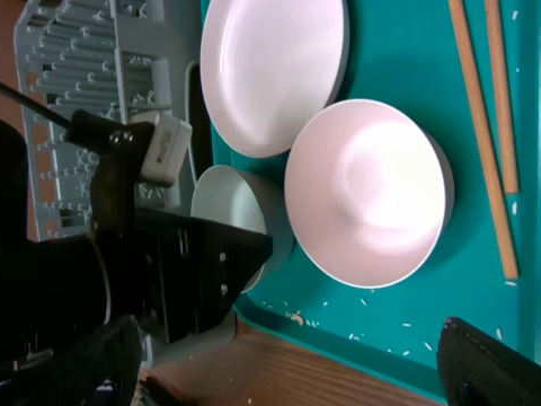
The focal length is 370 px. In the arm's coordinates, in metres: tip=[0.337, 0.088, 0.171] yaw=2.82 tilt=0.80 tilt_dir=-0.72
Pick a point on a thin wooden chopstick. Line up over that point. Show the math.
Thin wooden chopstick: pixel (489, 168)
Going straight down, the gripper lands at: (488, 230)
Error right in the picture ~ -0.002 m
Error up in the picture ~ 0.037 m
Picture right, in the arm's axes = (cos(yaw), sin(yaw)) = (cos(2.82), sin(2.82)) = (-0.949, 0.316)
Picture up, in the arm's axes = (-sin(yaw), cos(yaw)) = (-0.316, -0.949)
Move = error right * picture right + error up * picture up = -0.002 * (-0.949, 0.316) + 0.037 * (-0.316, -0.949) = (-0.010, -0.036) m
New position = tip + move = (0.337, 0.088) + (-0.010, -0.036) = (0.327, 0.052) m
Distance to move = sqrt((-0.010)**2 + (-0.036)**2) = 0.037 m
Lined up already (within 0.02 m)? 0.037 >= 0.02, so no
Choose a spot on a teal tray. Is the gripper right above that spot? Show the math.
Teal tray: pixel (405, 63)
Going straight down, the gripper lands at: (488, 230)
Error right in the picture ~ -0.060 m
Error up in the picture ~ 0.105 m
Picture right, in the arm's axes = (cos(yaw), sin(yaw)) = (cos(2.82), sin(2.82)) = (-0.949, 0.316)
Picture up, in the arm's axes = (-sin(yaw), cos(yaw)) = (-0.316, -0.949)
Move = error right * picture right + error up * picture up = -0.060 * (-0.949, 0.316) + 0.105 * (-0.316, -0.949) = (0.024, -0.119) m
New position = tip + move = (0.337, 0.088) + (0.024, -0.119) = (0.361, -0.031) m
Distance to move = sqrt(0.024**2 + (-0.119)**2) = 0.121 m
Lined up (within 0.02 m)? 0.121 >= 0.02, so no
